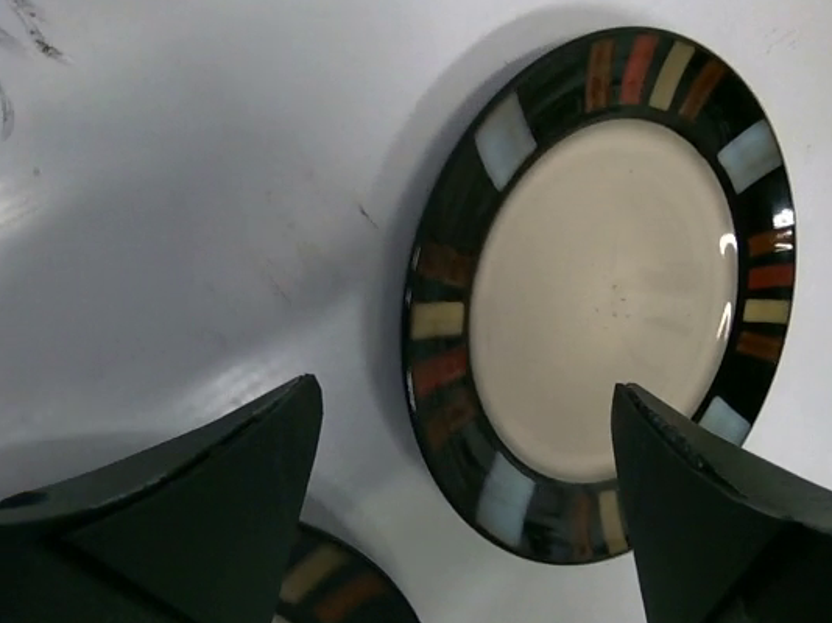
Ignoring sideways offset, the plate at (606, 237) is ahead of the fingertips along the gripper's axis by 4.4 inches.
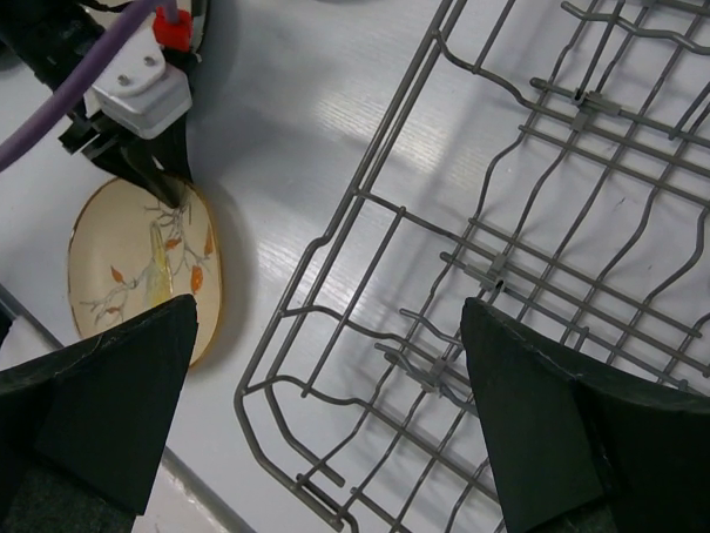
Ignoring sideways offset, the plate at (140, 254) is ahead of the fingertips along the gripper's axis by 8.0 inches.
